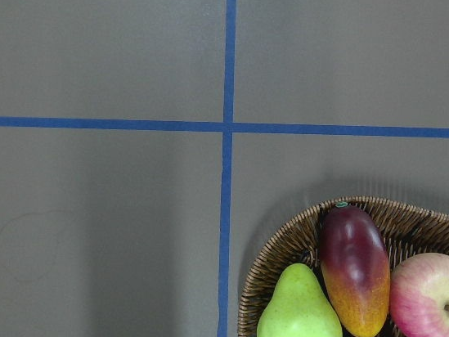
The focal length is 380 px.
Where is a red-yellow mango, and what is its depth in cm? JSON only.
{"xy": [354, 271], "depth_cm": 31.6}
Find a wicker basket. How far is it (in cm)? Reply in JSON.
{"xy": [279, 253], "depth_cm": 36.4}
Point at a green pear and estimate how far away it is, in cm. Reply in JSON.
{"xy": [298, 324], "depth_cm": 31.9}
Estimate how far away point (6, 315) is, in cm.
37.9
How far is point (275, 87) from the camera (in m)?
0.396
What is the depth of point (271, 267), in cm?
36.3
